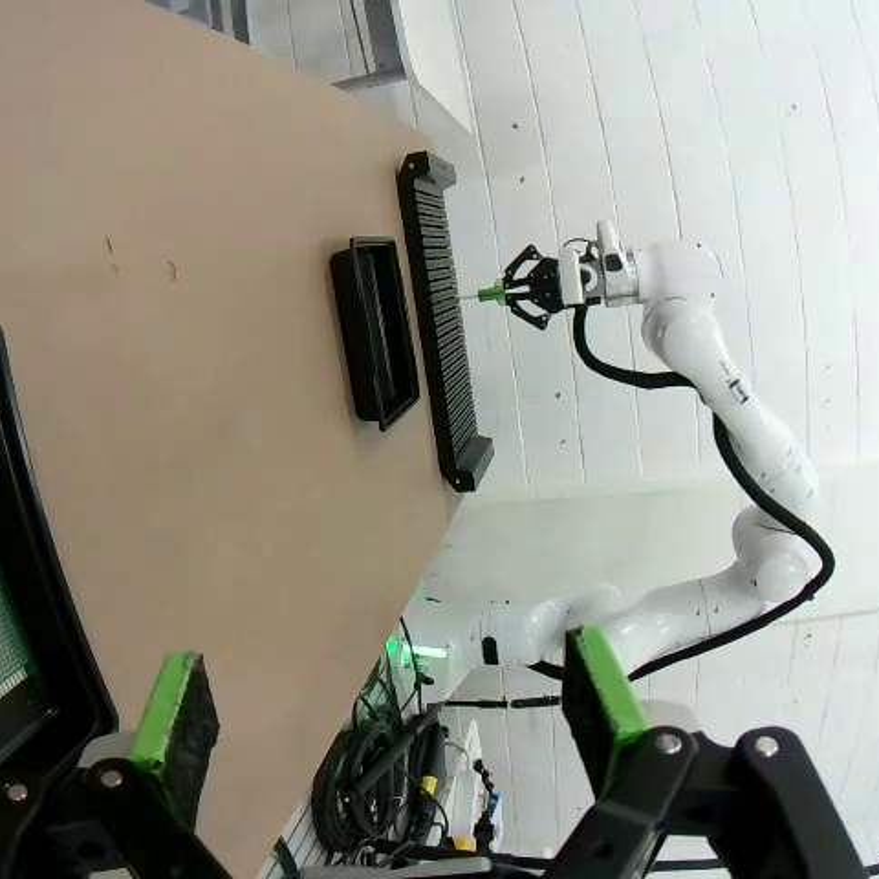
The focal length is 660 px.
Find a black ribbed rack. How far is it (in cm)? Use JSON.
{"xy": [427, 174], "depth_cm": 84.8}
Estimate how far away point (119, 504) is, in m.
0.324
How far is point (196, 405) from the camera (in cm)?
39.9
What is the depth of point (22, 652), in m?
0.249
